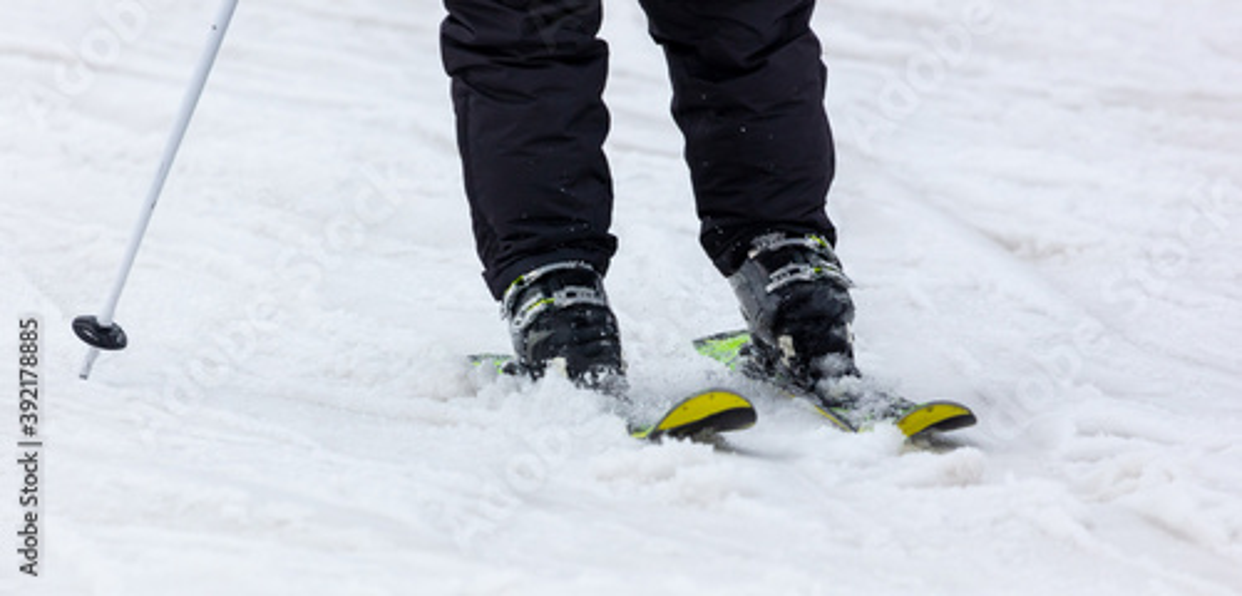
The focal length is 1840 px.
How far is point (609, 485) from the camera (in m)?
2.136
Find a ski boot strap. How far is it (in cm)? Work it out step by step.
Pixel: (545, 296)
Opposite edges: (500, 306), (599, 281)
Size in pixels = √((599 − 500)² + (306 − 281)²) = 102 px
True size ≈ 13.3 cm
Depth = focal length × true size / size in pixels = 1840 × 13.3 / 102 = 239.9 cm
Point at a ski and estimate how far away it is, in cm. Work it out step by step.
Pixel: (674, 418)
Opposite edges: (470, 361), (751, 425)
Size in pixels = √((751 − 470)² + (425 − 361)²) = 288 px
True size ≈ 34.2 cm
Depth = focal length × true size / size in pixels = 1840 × 34.2 / 288 = 218.5 cm
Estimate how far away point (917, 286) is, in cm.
318.9
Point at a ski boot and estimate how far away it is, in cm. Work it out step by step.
Pixel: (806, 326)
Opposite edges: (758, 237), (860, 423)
Size in pixels = √((860 − 758)² + (423 − 237)²) = 212 px
True size ≈ 28.3 cm
Depth = focal length × true size / size in pixels = 1840 × 28.3 / 212 = 245.6 cm
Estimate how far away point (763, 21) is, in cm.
242.1
